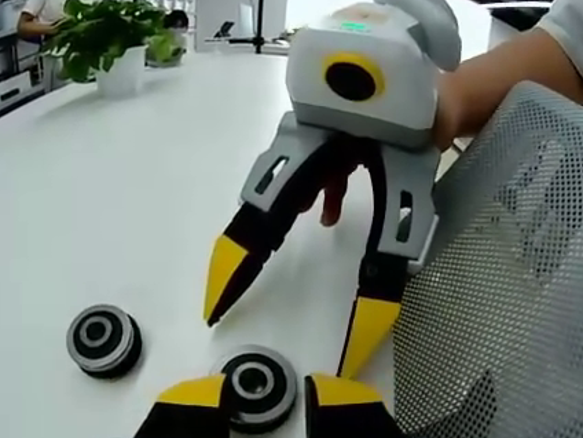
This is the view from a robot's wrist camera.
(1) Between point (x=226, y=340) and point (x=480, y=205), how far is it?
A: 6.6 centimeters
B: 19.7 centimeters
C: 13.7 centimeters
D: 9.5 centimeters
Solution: B
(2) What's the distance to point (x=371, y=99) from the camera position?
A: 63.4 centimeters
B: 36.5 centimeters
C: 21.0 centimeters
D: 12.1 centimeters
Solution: D
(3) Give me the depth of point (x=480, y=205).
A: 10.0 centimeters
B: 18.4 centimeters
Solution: B
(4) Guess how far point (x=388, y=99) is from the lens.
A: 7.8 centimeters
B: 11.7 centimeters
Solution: B
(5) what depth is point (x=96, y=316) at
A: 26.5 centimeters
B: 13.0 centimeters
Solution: B
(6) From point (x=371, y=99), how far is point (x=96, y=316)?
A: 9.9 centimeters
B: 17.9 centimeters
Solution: B
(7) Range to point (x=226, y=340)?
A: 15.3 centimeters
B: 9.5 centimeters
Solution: A
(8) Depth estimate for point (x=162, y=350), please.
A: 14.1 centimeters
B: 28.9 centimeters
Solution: A
